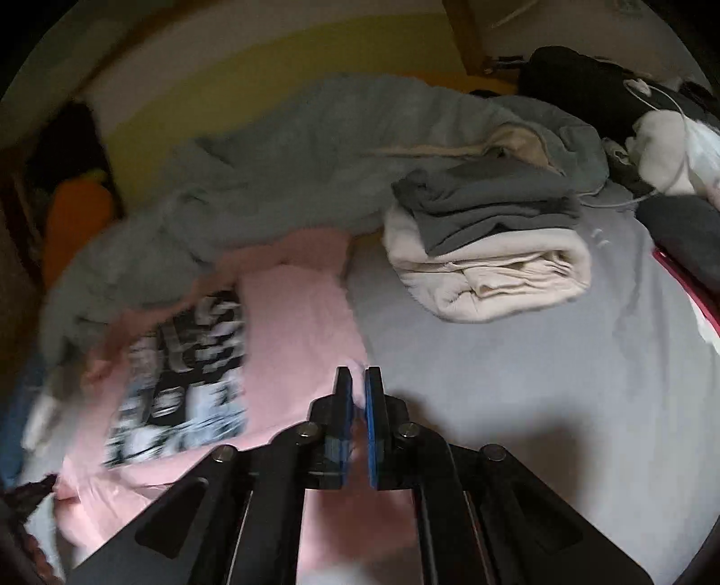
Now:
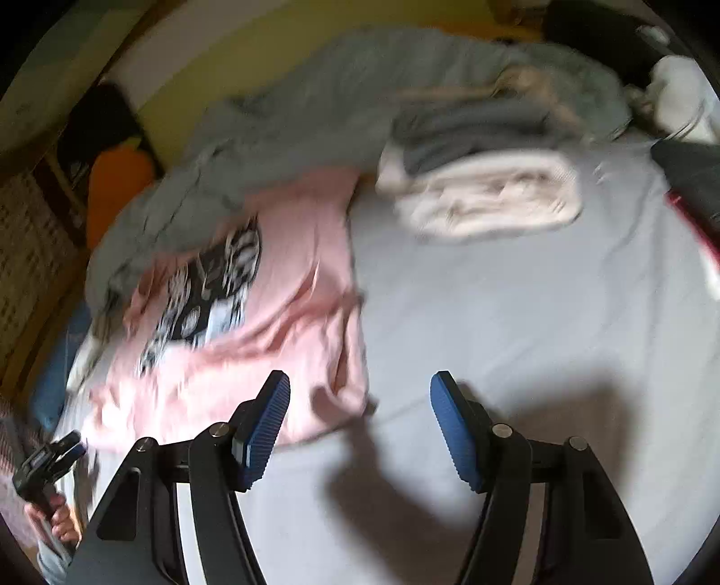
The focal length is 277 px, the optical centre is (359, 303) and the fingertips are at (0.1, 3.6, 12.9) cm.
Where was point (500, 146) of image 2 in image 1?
[524, 226]
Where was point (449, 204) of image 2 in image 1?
[473, 286]
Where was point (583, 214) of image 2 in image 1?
[592, 285]
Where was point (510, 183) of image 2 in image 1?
[531, 261]
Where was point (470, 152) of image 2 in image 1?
[493, 231]
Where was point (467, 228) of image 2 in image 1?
[490, 311]
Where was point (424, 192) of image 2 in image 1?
[442, 270]
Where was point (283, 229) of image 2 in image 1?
[273, 301]
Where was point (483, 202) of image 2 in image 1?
[506, 284]
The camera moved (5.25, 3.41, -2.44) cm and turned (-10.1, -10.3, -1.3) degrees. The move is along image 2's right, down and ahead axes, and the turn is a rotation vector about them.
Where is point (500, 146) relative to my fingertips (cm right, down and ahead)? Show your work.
Same point in image 1: (524, 226)
Lens distortion: significant, but it mostly cancels in the depth
Corrected for the turn = (524, 226) rotated by (10.1, 10.3, 1.3) degrees = (620, 159)
Parallax in x = 620 − 500 = 120 px
Pixels from centre = 620 − 359 = 261 px
Depth = (focal length × move right − pixels from centre × move ahead) ÷ parallax = (277 × 5.25 − 261 × (-2.44)) ÷ 120 = (1454.25 − (-636.84)) ÷ 120 = 2091.09 ÷ 120 = 17.4 cm
Right of the camera ≈ 11.3 cm
Down from the camera ≈ -12.5 cm
From the fingertips = (right, down, depth) − fingertips = (11.3, -12.5, 17.4) − (0.1, 3.6, 12.9) = (11.2, -16.1, 4.5) cm
Between the fingers? no
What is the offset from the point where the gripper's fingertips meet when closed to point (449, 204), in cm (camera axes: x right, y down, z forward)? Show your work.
Same point in image 1: (473, 286)
Lens distortion: small
Corrected for the turn = (473, 286) rotated by (10.1, 10.3, 1.3) degrees = (542, 235)
Parallax in x = 542 − 449 = 93 px
Pixels from centre = 542 − 359 = 183 px
Depth = (focal length × move right − pixels from centre × move ahead) ÷ parallax = (277 × 5.25 − 183 × (-2.44)) ÷ 93 = (1454.25 − (-446.52)) ÷ 93 = 1900.77 ÷ 93 = 20.4 cm
Right of the camera ≈ 7.2 cm
Down from the camera ≈ -8.0 cm
From the fingertips = (right, down, depth) − fingertips = (7.2, -8.0, 20.4) − (0.1, 3.6, 12.9) = (7.1, -11.6, 7.5) cm
Between the fingers? no
